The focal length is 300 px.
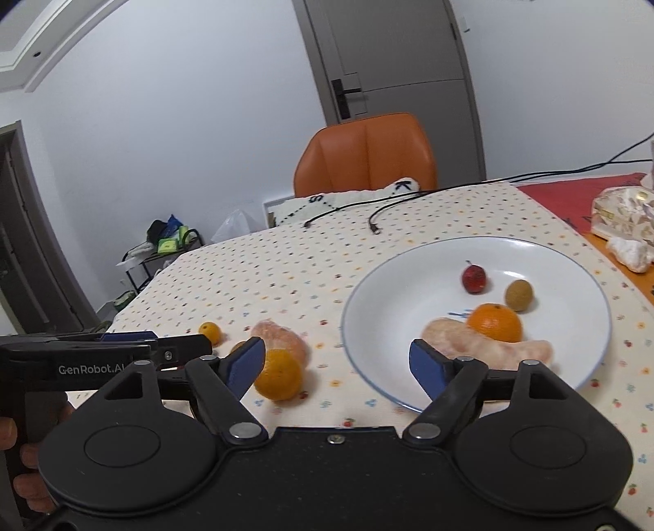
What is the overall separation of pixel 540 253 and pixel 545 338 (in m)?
0.088

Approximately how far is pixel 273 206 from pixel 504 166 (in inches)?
53.36

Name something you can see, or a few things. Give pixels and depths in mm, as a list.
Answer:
- pale pink peeled citrus segment (511,347): 161 mm

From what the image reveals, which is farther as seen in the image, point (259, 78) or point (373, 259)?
point (259, 78)

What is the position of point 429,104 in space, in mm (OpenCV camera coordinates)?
(531, -941, 1500)

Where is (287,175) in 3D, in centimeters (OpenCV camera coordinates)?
(-29.1, -56.2, 175.1)

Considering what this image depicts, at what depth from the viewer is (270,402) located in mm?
220

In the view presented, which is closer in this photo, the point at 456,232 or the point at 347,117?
the point at 456,232

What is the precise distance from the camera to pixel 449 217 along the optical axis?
0.433 m

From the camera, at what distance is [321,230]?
52.4 cm

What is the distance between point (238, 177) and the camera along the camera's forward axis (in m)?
1.758

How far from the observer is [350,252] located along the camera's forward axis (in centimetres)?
41.7

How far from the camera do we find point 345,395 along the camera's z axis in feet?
0.692

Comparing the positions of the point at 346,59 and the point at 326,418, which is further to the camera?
the point at 346,59

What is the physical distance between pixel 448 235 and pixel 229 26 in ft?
6.016

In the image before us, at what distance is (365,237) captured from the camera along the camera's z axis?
45.3 cm

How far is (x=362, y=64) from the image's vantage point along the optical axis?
141.0cm

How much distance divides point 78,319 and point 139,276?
1.093 metres
